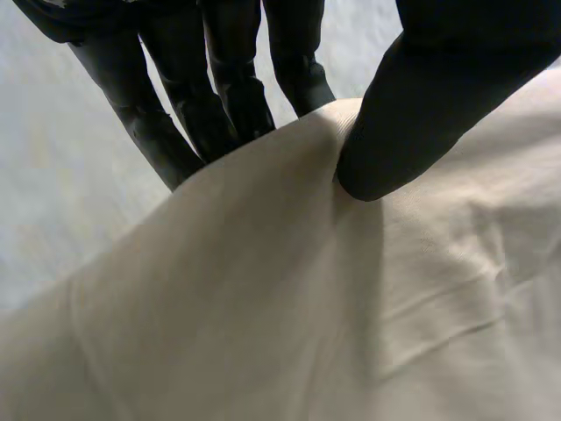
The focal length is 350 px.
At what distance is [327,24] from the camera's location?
0.86m

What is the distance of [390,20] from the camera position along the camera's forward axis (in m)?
0.92

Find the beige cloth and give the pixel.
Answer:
[307, 299]

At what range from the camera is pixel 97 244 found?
1.927ft

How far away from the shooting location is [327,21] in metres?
0.86

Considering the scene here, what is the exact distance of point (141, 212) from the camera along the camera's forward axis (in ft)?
2.00

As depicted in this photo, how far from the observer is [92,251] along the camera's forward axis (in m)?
0.58

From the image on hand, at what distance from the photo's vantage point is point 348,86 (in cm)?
85.3
